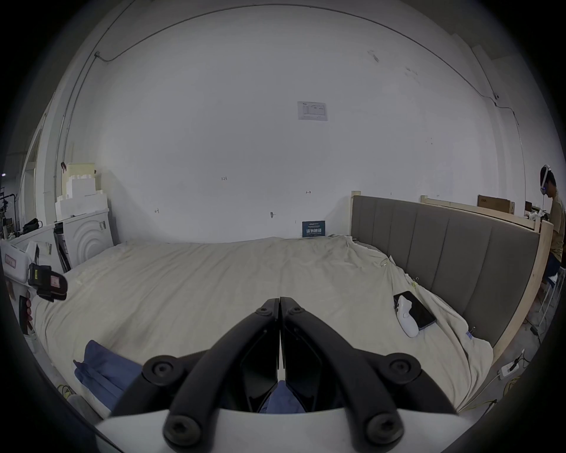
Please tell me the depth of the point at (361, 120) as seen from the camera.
about 1068 mm
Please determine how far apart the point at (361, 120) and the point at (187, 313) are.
about 1586 mm
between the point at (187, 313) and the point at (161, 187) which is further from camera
the point at (161, 187)
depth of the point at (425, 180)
about 1182 mm
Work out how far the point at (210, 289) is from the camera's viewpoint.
about 563 mm
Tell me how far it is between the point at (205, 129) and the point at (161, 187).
about 581 mm
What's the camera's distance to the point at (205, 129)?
about 1040 mm
